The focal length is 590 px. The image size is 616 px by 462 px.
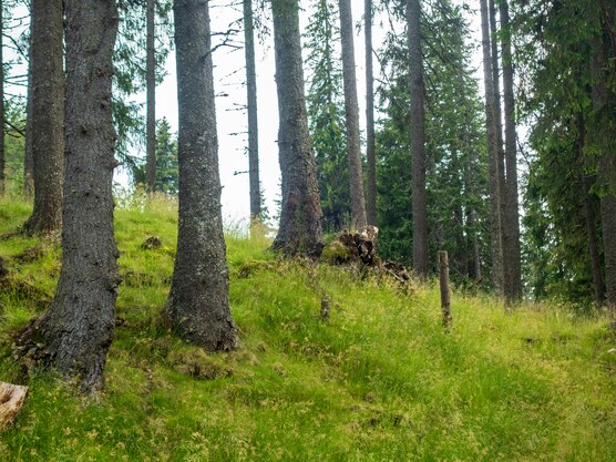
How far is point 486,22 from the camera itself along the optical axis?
17.9m

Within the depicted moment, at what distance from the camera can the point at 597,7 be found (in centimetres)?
877

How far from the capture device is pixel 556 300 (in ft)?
62.0

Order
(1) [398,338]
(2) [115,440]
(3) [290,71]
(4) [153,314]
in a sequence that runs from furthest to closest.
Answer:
(3) [290,71] > (1) [398,338] > (4) [153,314] > (2) [115,440]

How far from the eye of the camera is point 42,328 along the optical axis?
6.04 m

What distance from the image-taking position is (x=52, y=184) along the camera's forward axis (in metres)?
9.43

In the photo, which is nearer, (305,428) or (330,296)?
(305,428)

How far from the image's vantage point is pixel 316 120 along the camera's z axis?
30.1 meters

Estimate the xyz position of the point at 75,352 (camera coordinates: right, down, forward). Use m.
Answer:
(-2.24, 1.18, 5.62)

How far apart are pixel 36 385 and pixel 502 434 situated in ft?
16.9

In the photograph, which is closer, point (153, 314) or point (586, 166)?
point (153, 314)

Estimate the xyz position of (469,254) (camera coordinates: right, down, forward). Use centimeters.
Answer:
(771, 111, 2831)

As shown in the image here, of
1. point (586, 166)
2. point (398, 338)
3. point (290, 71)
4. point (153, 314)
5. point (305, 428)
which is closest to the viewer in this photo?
point (305, 428)

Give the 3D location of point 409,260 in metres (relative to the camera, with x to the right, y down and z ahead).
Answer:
(4.79, 1.41, 27.88)

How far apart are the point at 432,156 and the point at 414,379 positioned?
20.9 meters

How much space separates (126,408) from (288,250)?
17.8 ft

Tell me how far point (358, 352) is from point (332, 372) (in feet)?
1.90

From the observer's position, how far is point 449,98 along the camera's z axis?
2736cm

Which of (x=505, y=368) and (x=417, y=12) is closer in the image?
(x=505, y=368)

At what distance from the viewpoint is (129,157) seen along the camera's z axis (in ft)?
60.3

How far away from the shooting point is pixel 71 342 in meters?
5.66

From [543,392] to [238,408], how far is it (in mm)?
4634

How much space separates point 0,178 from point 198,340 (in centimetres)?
973
